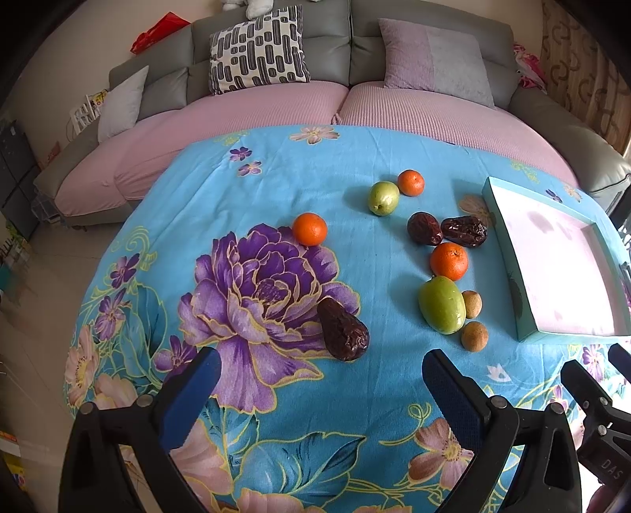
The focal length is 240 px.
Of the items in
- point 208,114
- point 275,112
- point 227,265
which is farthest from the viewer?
point 208,114

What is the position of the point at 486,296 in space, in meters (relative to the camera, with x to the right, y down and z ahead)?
(0.167, 0.019, 0.201)

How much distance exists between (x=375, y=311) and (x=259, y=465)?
6.26 inches

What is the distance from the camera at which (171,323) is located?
207mm

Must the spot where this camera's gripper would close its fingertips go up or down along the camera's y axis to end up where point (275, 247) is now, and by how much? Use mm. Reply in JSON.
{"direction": "up", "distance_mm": 67}

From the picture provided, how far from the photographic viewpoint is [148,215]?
29.0 centimetres

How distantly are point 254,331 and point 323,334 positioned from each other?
0.197 feet

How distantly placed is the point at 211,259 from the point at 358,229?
0.161m

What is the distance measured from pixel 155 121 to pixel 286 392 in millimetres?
1126

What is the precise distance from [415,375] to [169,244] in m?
0.298

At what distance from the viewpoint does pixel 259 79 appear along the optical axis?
2.030ft

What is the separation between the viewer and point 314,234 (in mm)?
233

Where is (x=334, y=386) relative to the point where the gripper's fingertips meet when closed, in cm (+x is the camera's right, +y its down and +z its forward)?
(1.1, 4.8, 4.1)

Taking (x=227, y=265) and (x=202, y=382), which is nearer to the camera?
(x=202, y=382)

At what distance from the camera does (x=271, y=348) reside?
0.189 m

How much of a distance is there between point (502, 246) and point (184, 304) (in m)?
0.352

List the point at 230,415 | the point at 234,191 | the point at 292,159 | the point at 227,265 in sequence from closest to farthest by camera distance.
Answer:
1. the point at 230,415
2. the point at 227,265
3. the point at 234,191
4. the point at 292,159

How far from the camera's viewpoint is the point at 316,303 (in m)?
0.213

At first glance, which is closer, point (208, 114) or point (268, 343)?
point (268, 343)

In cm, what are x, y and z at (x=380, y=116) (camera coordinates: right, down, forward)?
(13.7, -36.5, 44.5)

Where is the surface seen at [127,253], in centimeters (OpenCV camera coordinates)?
(-26.0, -3.4, 25.1)

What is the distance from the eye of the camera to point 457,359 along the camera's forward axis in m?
0.173

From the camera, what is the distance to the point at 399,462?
0.432 feet

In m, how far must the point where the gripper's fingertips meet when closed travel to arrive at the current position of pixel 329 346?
0.048

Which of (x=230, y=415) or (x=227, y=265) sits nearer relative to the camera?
(x=230, y=415)

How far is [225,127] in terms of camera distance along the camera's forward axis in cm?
48.2

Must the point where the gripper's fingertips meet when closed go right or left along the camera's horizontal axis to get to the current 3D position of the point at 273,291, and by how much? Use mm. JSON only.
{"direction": "left", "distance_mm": 42}
